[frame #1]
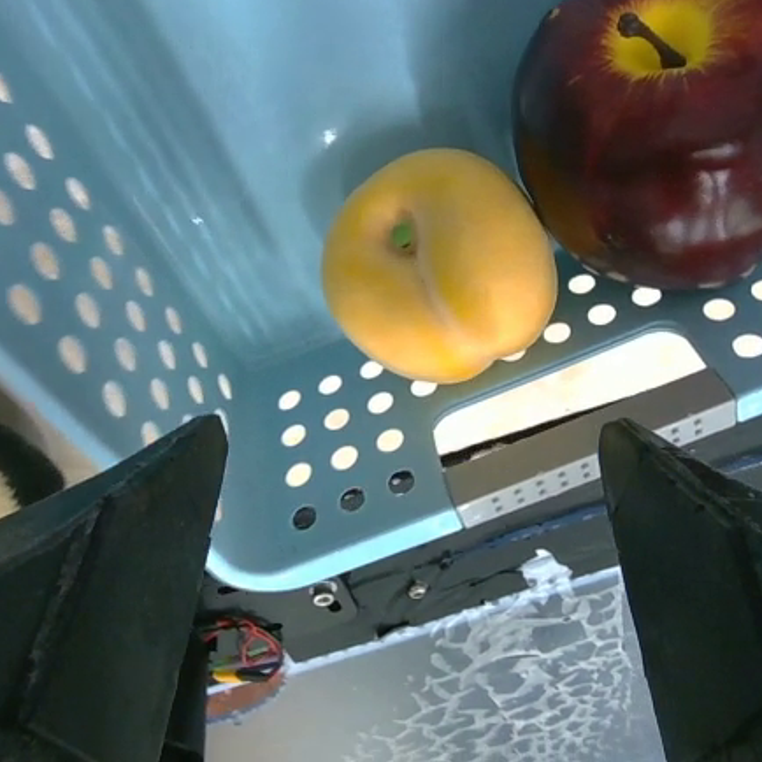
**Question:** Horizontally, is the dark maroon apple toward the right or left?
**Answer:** right

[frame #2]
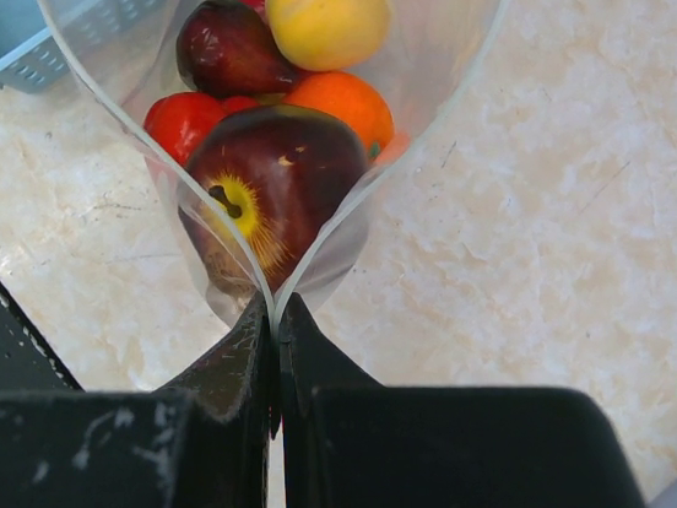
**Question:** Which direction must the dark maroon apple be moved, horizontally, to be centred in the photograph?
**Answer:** right

